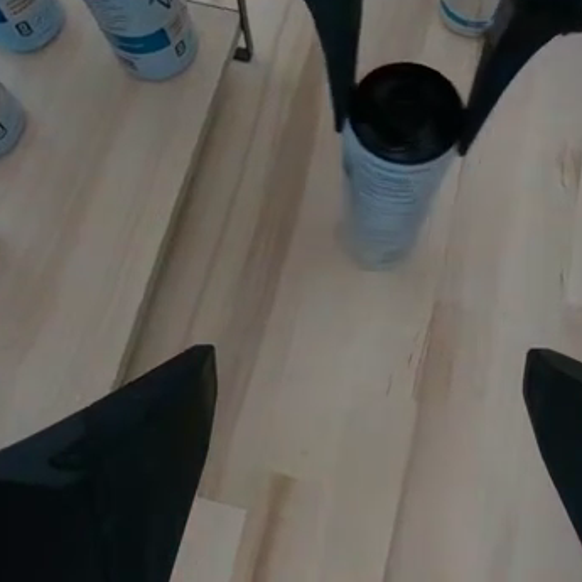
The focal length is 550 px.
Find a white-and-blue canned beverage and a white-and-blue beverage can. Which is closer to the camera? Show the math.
White-and-blue canned beverage: at (135, 2), depth: about 31.2 cm
White-and-blue beverage can: at (405, 112), depth: about 25.3 cm
Compare the depths: 25.3 < 31.2
Closer: white-and-blue beverage can
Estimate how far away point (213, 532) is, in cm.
34.4
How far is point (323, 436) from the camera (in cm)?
36.2
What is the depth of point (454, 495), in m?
0.354
